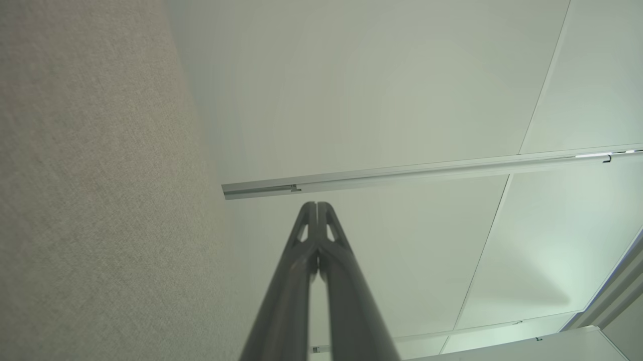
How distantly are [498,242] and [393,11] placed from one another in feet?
3.555

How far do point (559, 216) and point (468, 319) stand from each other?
0.786 meters

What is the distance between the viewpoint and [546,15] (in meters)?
0.659

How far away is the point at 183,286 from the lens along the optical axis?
274 mm

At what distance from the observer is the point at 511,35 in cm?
67.8

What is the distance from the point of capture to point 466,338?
1.518m

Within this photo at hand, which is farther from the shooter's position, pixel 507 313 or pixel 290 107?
pixel 507 313

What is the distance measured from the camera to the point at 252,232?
917 mm

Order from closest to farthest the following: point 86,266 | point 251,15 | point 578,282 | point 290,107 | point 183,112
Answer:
point 86,266, point 183,112, point 251,15, point 290,107, point 578,282

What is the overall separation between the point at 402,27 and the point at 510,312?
5.733 feet

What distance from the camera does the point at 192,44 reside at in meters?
0.601

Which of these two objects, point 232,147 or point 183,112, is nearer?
point 183,112

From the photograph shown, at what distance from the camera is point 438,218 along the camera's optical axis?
1006 millimetres

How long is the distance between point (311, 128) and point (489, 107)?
23.09 inches

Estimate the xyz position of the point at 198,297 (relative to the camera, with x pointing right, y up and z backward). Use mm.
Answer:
(-156, -136, -303)

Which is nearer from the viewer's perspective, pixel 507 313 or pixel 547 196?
pixel 547 196

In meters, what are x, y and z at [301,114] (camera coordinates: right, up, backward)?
(-0.062, 0.225, -0.724)

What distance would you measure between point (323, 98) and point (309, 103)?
44 mm

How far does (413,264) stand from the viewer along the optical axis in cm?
112.3

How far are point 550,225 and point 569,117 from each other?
54.9 cm

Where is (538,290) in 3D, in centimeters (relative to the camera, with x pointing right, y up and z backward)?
(127.7, -59.9, -138.7)

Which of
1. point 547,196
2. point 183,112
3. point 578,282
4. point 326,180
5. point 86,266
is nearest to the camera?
point 86,266

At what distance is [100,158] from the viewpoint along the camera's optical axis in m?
0.181
